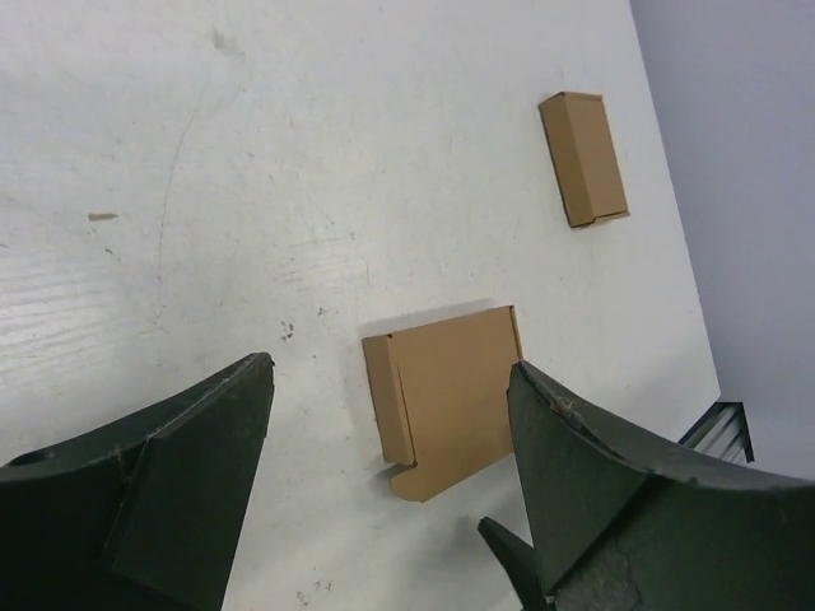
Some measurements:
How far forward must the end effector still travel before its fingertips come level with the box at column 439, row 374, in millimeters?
approx. 97 millimeters
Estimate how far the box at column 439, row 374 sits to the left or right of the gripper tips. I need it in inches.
right: 1.1 inches
